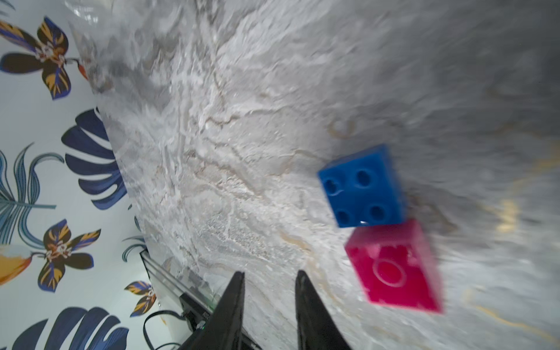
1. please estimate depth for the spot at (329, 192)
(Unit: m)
Estimated at 0.100 meters.
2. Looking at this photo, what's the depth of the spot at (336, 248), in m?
0.130 meters from the camera.
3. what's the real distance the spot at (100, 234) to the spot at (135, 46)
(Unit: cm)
roughly 40.0 centimeters
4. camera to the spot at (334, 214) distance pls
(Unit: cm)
Looks like 10.2 centimeters.
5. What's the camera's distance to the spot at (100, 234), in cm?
Approximately 42.7 centimeters.
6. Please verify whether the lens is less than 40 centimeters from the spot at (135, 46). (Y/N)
Y
